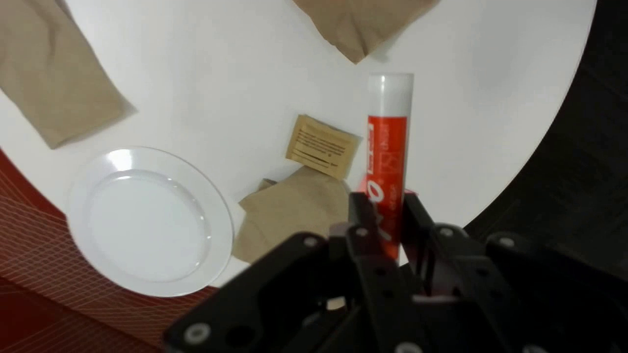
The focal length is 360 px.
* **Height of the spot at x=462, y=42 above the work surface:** 0.0 centimeters
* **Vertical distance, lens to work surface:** 35.0 centimeters
